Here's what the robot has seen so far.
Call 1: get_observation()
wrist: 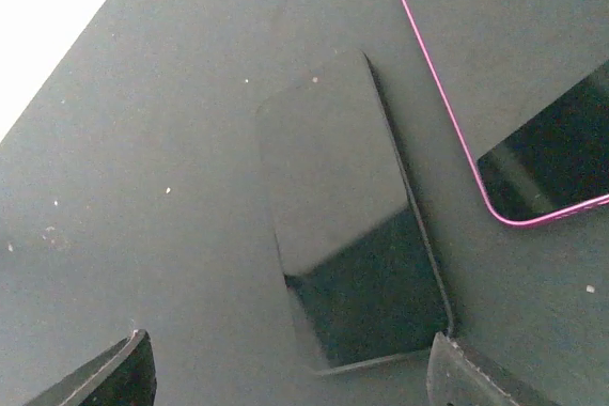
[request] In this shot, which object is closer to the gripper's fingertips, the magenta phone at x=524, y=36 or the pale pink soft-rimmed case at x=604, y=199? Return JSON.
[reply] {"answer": "pale pink soft-rimmed case"}
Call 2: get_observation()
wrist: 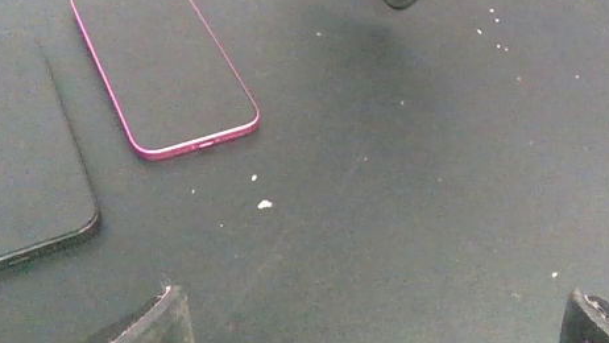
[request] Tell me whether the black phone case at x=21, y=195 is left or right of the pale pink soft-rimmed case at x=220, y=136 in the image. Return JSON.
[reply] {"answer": "left"}
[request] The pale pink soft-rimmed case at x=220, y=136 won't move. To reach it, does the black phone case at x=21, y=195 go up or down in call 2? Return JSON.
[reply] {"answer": "up"}
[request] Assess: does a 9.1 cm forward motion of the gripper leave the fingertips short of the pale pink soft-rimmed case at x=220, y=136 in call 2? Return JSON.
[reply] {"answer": true}
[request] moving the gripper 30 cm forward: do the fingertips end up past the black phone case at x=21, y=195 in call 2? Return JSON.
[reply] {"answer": true}
